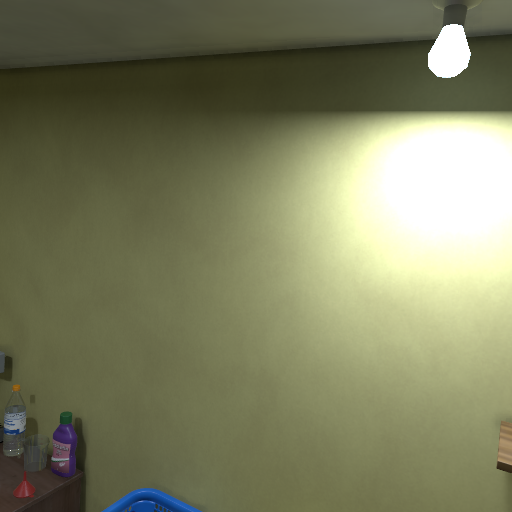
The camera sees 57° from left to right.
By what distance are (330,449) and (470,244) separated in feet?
2.525

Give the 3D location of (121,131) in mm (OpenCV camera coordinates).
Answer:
(-529, -490, 1868)

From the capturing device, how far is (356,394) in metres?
1.463

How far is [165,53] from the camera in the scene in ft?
5.539

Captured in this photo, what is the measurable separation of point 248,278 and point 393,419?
0.634 m

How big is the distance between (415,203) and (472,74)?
0.364 m

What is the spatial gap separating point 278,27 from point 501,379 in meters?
1.136

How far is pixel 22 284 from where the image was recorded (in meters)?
2.221

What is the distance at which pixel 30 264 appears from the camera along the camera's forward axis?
218.4 cm

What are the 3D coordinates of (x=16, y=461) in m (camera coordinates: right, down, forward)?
(-1.058, 0.908, 2.097)

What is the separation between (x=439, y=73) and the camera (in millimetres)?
1038

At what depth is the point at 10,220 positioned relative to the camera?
7.339 ft

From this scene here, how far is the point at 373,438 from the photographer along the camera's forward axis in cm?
144.5

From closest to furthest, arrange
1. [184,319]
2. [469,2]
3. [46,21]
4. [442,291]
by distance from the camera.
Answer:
[469,2] < [442,291] < [46,21] < [184,319]

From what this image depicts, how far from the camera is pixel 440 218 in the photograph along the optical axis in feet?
4.320

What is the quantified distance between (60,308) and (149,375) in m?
0.556

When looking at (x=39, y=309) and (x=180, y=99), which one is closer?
(x=180, y=99)

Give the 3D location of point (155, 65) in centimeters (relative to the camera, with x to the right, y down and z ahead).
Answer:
(-37.4, -71.0, 176.8)

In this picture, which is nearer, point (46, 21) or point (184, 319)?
point (46, 21)

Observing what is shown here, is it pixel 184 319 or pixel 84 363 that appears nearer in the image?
pixel 184 319

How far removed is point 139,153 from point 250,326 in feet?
2.605

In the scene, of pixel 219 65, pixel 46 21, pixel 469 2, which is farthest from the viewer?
pixel 219 65

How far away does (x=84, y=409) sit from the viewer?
6.770ft
